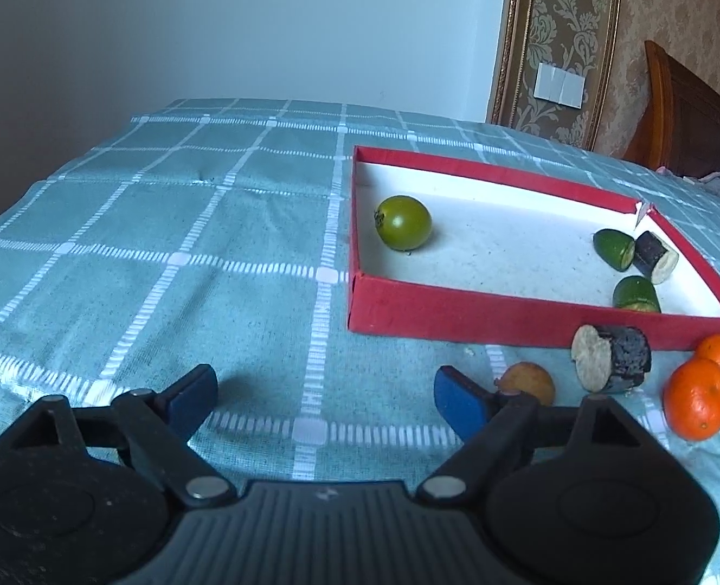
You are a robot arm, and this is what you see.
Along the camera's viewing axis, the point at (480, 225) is 11.9 inches out.
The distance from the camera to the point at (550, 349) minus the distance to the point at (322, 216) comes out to -3.4 inches.
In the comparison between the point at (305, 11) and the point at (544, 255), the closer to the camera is the point at (544, 255).
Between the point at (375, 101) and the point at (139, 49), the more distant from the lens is the point at (375, 101).
